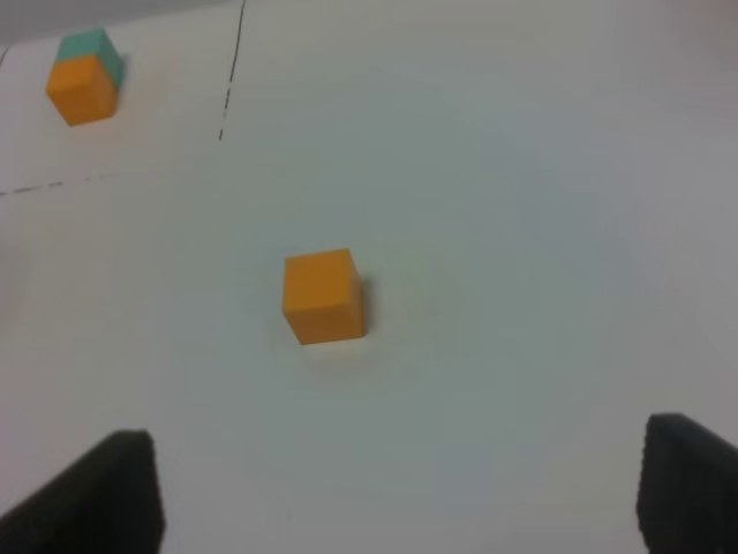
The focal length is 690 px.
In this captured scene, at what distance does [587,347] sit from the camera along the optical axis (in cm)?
39.8

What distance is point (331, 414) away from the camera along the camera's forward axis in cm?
40.2

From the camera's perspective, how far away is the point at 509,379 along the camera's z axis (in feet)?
1.30

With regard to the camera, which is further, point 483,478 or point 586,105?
point 586,105

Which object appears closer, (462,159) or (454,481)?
(454,481)

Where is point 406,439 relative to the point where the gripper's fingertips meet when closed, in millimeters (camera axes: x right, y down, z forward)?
(17, 57, 265)

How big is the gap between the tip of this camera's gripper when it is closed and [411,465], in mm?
266

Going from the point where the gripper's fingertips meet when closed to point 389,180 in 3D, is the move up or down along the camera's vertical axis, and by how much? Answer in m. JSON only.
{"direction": "up", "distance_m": 0.104}

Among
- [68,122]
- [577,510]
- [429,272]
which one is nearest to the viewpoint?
[577,510]

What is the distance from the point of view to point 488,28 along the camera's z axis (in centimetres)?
58.9

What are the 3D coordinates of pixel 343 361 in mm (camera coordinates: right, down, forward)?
(-14, 49, 422)

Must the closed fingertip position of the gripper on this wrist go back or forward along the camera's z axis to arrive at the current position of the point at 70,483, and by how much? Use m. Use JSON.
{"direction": "back", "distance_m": 0.023}

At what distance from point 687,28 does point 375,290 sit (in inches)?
13.04

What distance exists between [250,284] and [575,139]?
250 mm

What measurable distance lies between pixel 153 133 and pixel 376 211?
0.732 feet

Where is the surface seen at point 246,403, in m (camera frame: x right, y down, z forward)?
(-0.072, 0.073, 0.417)

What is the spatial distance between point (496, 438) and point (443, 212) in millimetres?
167

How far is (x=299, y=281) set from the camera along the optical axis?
41.4cm

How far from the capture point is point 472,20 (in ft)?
1.97

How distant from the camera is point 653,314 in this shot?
403 mm

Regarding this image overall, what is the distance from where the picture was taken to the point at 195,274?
486mm

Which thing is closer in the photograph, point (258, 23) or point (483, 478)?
point (483, 478)

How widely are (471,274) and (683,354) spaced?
13.0 cm

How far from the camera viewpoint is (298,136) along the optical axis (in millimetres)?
553

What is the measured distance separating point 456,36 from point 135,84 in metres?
0.29

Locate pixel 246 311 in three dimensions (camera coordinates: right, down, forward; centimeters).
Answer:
(-7.9, 2.0, 45.9)

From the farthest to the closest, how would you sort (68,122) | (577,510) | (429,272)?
(68,122) → (429,272) → (577,510)
